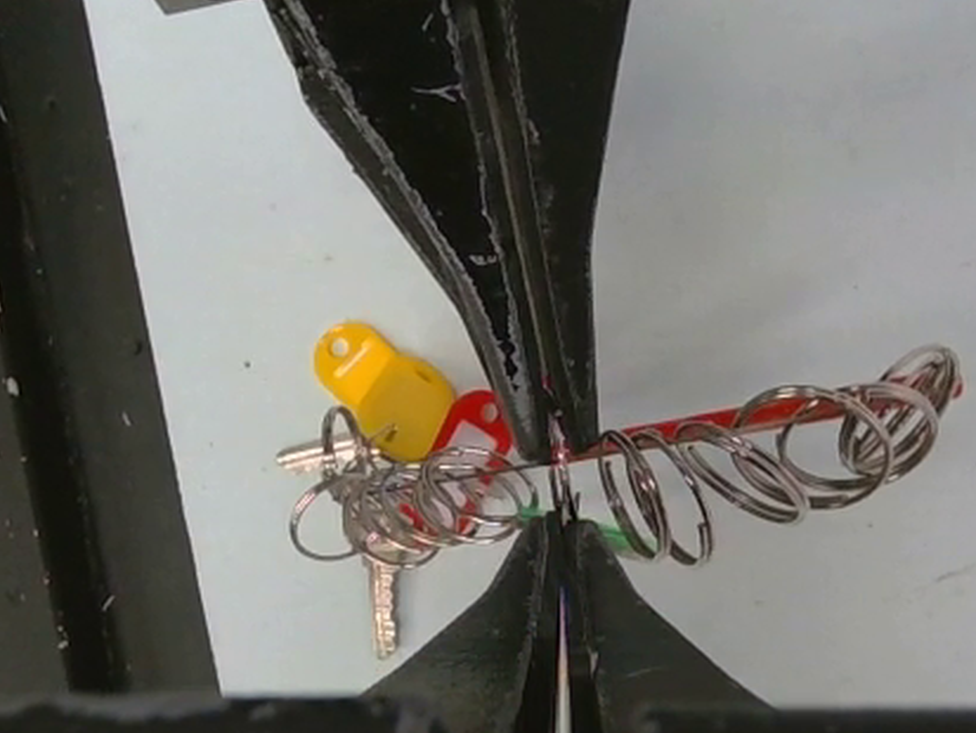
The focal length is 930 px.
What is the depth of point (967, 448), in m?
0.285
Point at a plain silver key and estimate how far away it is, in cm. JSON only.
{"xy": [384, 611], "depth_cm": 27.9}
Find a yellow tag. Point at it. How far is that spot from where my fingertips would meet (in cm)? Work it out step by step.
Where the fingertips would meet: pixel (563, 533), depth ≈ 14.9 cm
Yellow tag: pixel (379, 391), depth ≈ 27.2 cm
Forward = object depth − fingertip depth = 27.2 − 14.9 = 12.3 cm
Right of the fingertips ≈ -5.5 cm
Down from the fingertips ≈ -2.8 cm
Distance = √(forward² + right² + down²) = √(12.3² + (-5.5)² + (-2.8)²) = 13.8 cm
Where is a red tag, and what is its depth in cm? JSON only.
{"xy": [476, 424], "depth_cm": 27.5}
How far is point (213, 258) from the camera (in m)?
0.278
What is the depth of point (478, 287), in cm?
13.4
